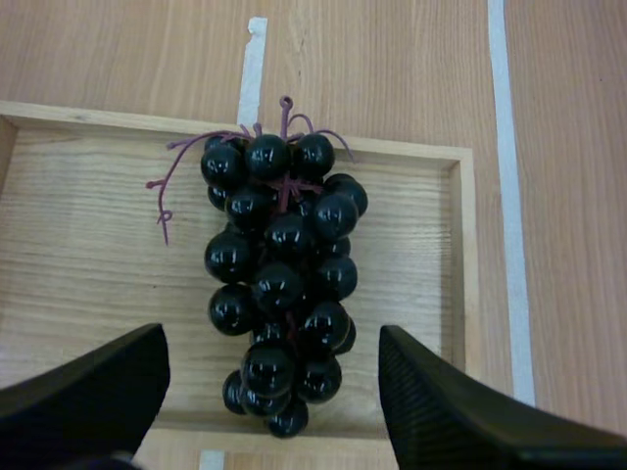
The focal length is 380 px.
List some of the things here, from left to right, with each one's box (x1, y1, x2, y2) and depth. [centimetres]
wooden tray: [0, 102, 481, 439]; 19.6 cm
black grape bunch: [147, 97, 368, 438]; 14.3 cm

